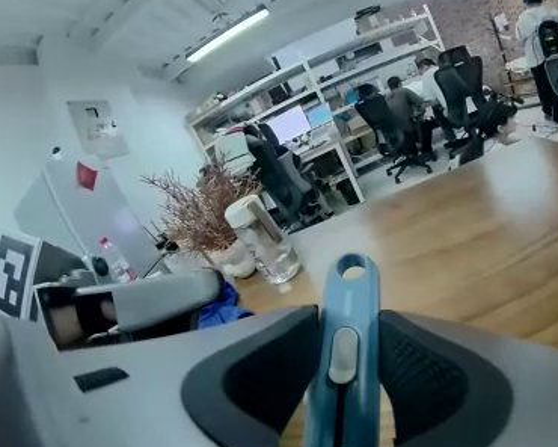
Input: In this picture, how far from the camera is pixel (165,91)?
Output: Around 326.6 cm.
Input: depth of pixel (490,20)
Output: 174.4 cm from the camera.
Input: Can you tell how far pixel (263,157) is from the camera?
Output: About 170.5 cm from the camera.
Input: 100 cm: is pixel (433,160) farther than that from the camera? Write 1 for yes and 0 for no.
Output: 1
